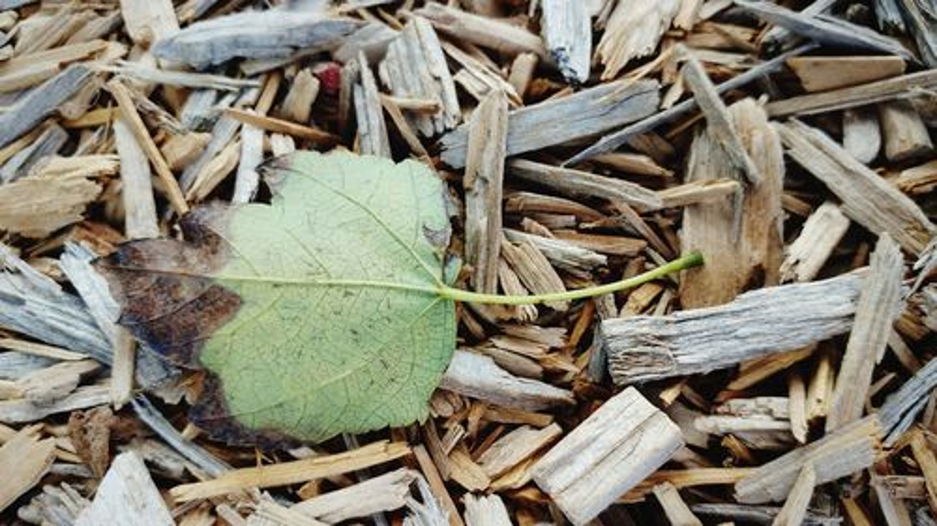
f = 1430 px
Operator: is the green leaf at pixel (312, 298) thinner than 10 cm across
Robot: Yes.
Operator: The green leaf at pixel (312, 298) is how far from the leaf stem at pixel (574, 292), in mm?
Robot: 53
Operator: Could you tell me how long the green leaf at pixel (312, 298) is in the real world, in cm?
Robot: 11.5
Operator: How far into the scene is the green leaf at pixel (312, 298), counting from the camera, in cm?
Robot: 28.5
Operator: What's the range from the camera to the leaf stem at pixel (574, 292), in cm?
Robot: 29.1
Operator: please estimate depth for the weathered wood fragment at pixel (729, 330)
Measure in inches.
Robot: 11.3
